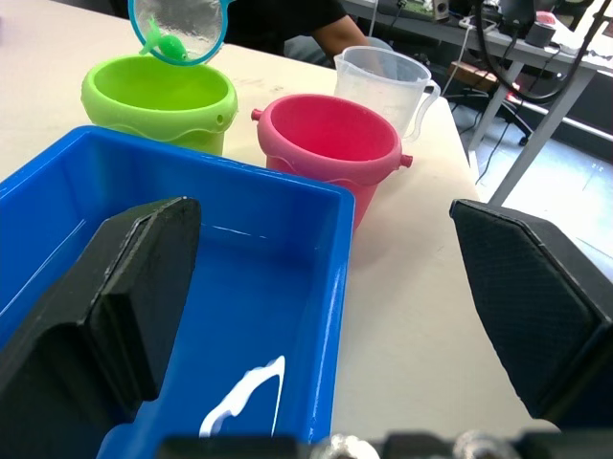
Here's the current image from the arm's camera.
Q1. whether pixel (406, 186) is farther from the viewer than pixel (556, 57)
(yes/no)
A1. No

Q2. Does pixel (141, 336) appear closer to the camera than pixel (238, 373) in this picture? (yes/no)
A2. Yes

Q3. Compute the depth of pixel (274, 154) in camera coordinates. Use inches. Roughly is fine.
A3. 11 inches

Q4. Pixel (545, 341) or pixel (262, 142), which one's closer?
A4. Pixel (545, 341)

